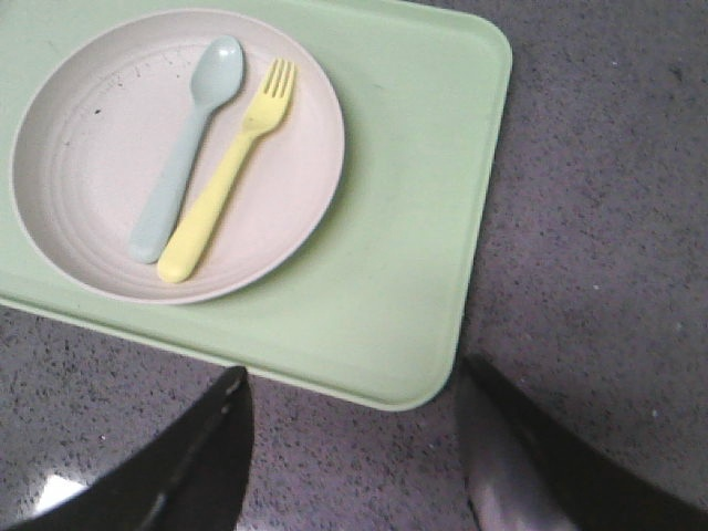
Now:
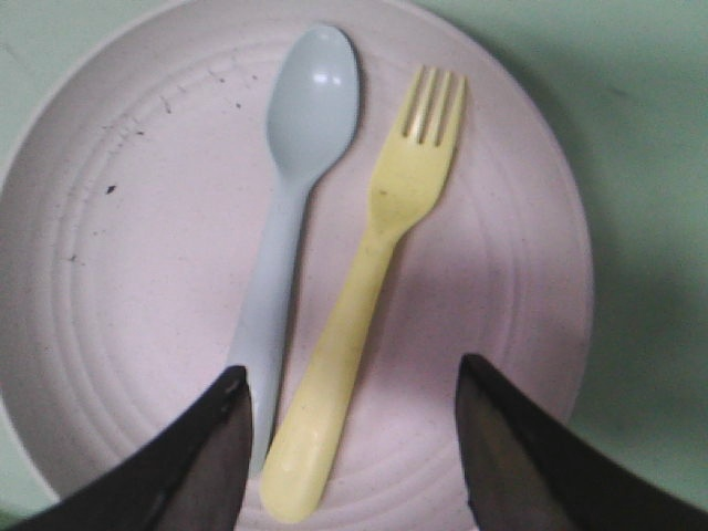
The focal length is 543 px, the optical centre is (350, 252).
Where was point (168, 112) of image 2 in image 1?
[138, 75]
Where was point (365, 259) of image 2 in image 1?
[236, 150]
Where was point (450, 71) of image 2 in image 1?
[288, 60]
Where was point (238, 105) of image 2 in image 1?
[177, 76]
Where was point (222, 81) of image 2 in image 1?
[171, 63]
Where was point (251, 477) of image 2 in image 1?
[153, 260]
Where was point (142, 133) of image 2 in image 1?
[121, 84]
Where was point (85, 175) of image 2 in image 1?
[84, 101]
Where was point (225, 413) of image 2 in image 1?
on the gripper
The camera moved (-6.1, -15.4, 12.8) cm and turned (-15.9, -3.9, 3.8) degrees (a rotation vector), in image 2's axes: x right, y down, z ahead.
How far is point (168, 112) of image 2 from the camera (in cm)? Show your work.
Same point in image 1: (138, 75)
Lens distortion: small
Without the rotation = (138, 75) rotated by (15.9, 3.9, -3.8) degrees = (136, -90)
Parallax in y = -90 − 112 = -202 px
Pixels from centre = -90 − 252 = -342 px
Depth = (focal length × move down − pixels from centre × move ahead) / parallax = (543 × (-15.4) − (-342) × 12.8) / (-202) = (-8362.2 − (-4377.6)) / (-202) = -3984.6 / (-202) = 19.7 cm
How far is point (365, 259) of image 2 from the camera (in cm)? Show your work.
Same point in image 1: (236, 150)
Lens distortion: small
Without the rotation = (236, 150) rotated by (15.9, 3.9, -3.8) degrees = (253, -9)
Parallax in y = -9 − 259 = -268 px
Pixels from centre = -9 − 252 = -261 px
Depth = (focal length × move down − pixels from centre × move ahead) / parallax = (543 × (-15.4) − (-261) × 12.8) / (-268) = (-8362.2 − (-3340.8)) / (-268) = -5021.4 / (-268) = 18.7 cm
